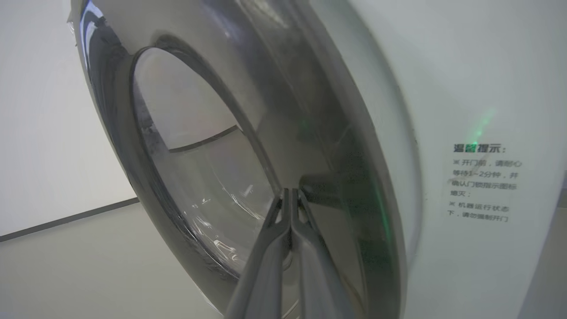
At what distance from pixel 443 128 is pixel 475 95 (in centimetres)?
1.7

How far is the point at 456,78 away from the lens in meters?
0.088

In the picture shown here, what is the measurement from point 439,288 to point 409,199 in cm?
6.3

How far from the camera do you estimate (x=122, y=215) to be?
4.324ft

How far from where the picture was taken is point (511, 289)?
0.345ft

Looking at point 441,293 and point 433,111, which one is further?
point 441,293

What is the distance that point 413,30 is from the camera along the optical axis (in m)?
0.090

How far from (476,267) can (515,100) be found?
0.088 meters

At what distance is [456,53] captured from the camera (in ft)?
0.277

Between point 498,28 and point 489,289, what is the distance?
5.11 inches

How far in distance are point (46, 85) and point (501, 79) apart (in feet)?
5.431

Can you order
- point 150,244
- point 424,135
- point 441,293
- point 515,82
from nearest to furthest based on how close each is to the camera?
point 515,82
point 424,135
point 441,293
point 150,244

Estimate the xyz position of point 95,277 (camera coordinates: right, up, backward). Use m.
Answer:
(-0.741, -0.464, -0.803)

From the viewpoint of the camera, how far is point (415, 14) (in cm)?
8.7

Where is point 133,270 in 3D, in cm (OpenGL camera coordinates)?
(-58.4, -43.2, -81.1)

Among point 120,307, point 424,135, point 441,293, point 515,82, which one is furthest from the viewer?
point 120,307

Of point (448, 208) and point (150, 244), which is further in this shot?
point (150, 244)

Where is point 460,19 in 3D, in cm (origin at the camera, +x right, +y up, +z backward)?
(6.8, 5.4, -8.0)

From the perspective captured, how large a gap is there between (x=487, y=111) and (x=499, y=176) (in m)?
0.030

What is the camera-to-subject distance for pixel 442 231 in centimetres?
11.5

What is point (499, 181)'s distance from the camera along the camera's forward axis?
92mm

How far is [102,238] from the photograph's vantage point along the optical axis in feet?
3.541
